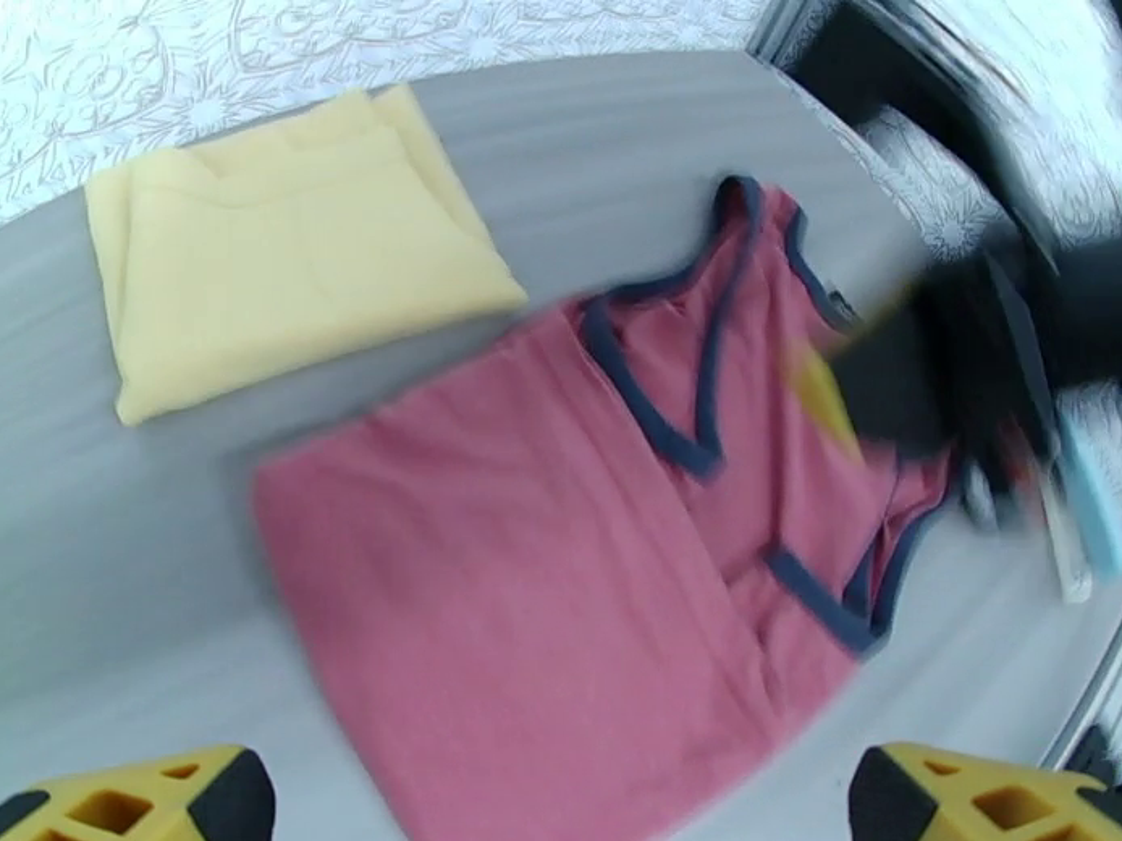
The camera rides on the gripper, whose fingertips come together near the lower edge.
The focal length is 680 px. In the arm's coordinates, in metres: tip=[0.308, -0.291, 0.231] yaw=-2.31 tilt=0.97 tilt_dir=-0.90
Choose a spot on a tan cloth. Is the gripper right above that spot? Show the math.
Tan cloth: at (267, 251)
Where the gripper would land: (431, 800)
Offset right in the picture ~ -0.119 m
Offset up in the picture ~ 0.281 m
Picture right, in the arm's axes = (cos(yaw), sin(yaw)) = (cos(-2.31), sin(-2.31)) = (-0.674, -0.739)
Picture up, in the arm's axes = (-sin(yaw), cos(yaw)) = (0.739, -0.674)
Move = offset right * picture right + offset up * picture up = -0.119 * (-0.674, -0.739) + 0.281 * (0.739, -0.674) = (0.288, -0.101) m
New position = tip + move = (0.308, -0.291) + (0.288, -0.101) = (0.596, -0.392) m
Length of the move = sqrt(0.288**2 + (-0.101)**2) = 0.305 m
Lined up (within 0.02 m)? 0.305 >= 0.02, so no
